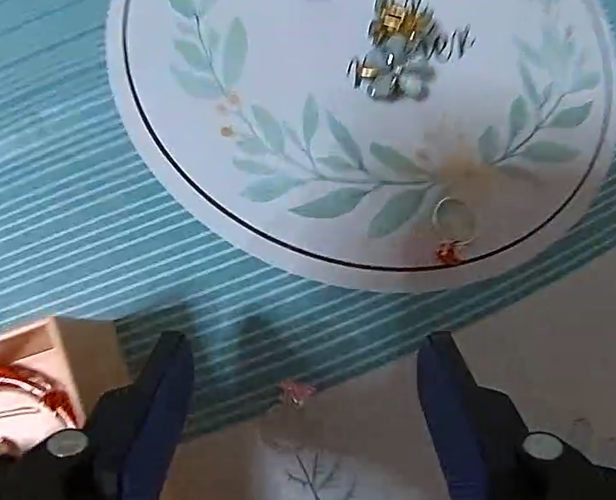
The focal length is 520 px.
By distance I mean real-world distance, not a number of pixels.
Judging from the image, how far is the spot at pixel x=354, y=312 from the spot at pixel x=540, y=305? Approx. 6.5cm
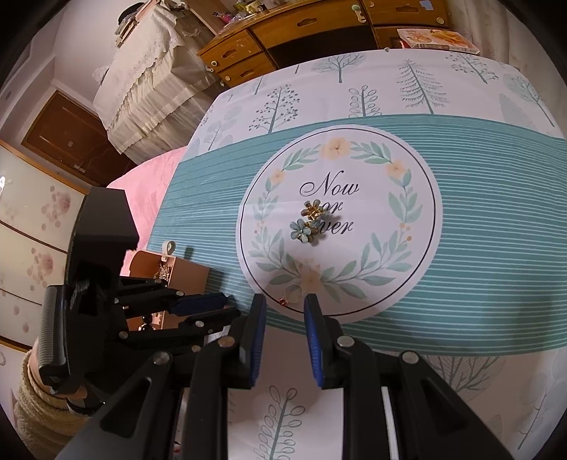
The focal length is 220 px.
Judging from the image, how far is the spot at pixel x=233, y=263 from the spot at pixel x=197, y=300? Approx. 5.9cm
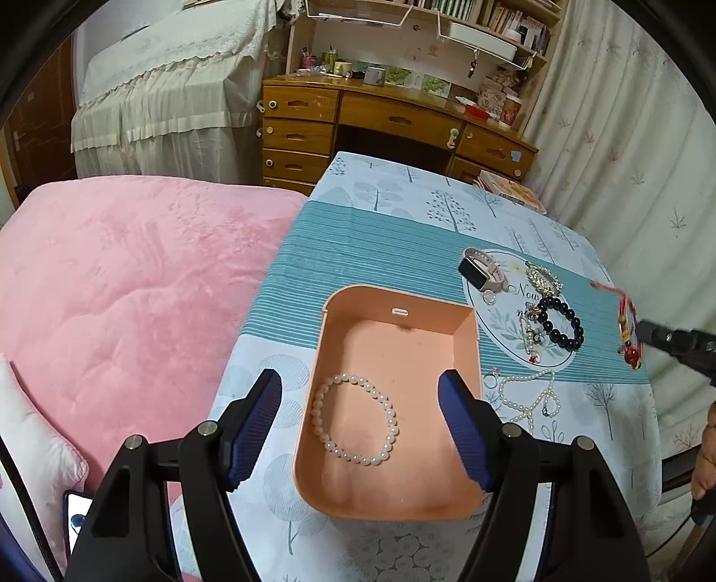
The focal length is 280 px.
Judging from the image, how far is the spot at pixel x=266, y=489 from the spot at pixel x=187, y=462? Approx. 14.3cm
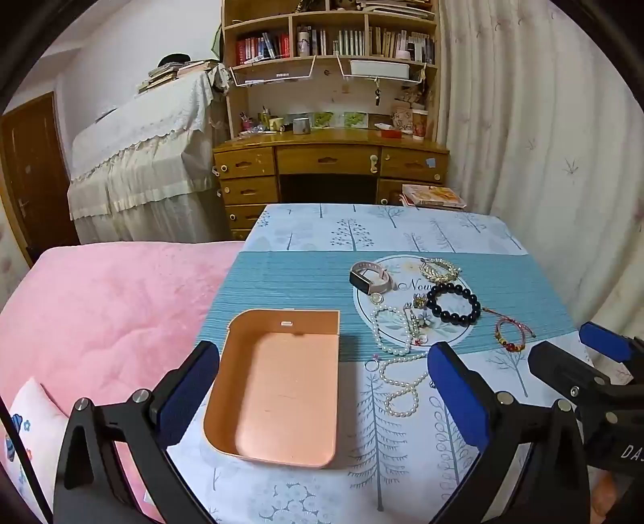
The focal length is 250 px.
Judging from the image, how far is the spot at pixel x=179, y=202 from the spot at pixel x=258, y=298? Approx. 113.2cm
